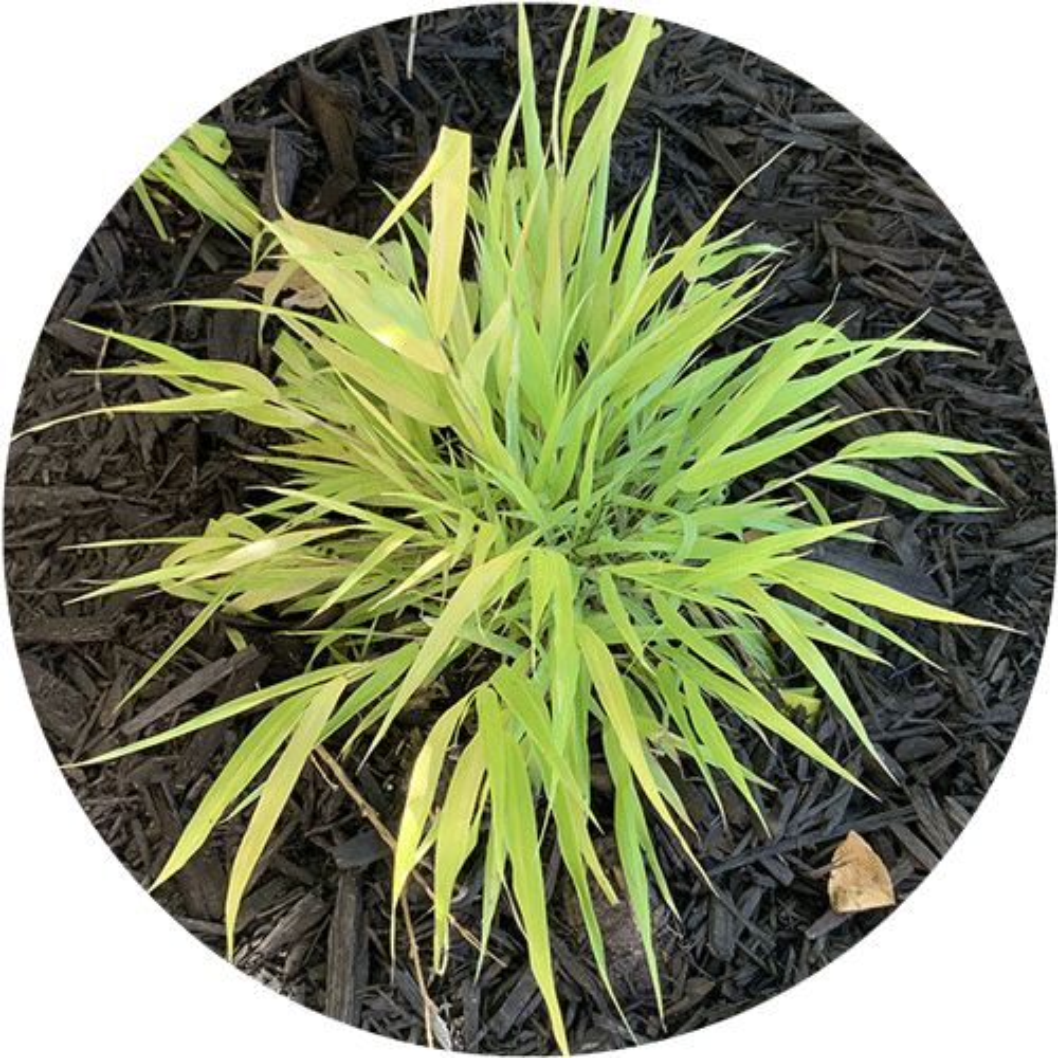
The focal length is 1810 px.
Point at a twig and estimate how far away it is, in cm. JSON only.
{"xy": [392, 841], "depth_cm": 92.4}
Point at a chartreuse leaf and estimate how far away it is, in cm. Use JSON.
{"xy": [278, 796], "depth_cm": 84.8}
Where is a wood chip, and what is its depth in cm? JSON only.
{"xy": [858, 877], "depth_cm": 95.3}
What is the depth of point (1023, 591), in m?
0.996
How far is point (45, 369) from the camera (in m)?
1.014
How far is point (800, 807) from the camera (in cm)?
96.3
